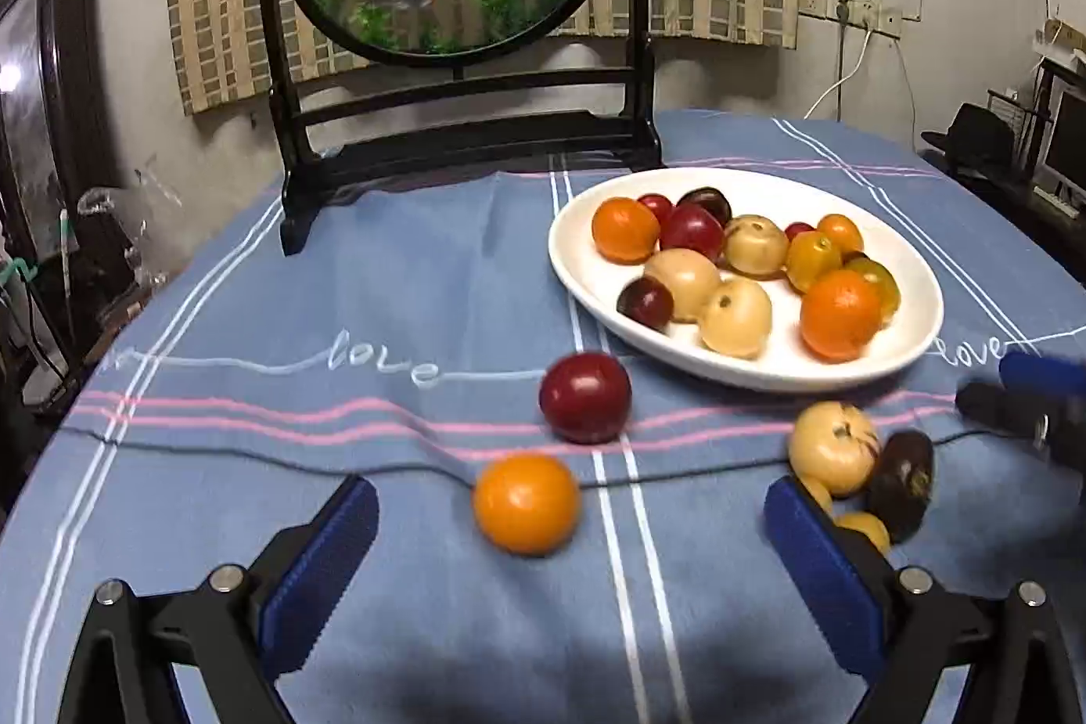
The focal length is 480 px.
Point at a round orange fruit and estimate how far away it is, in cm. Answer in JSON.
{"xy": [525, 504], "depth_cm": 15.5}
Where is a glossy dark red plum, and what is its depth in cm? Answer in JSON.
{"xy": [586, 397], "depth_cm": 19.4}
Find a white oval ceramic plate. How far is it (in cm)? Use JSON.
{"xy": [766, 369], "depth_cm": 18.8}
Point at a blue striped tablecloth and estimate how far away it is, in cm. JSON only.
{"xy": [414, 549], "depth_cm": 16.5}
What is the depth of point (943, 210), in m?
0.371
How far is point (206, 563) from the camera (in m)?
0.148
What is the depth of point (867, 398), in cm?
21.6
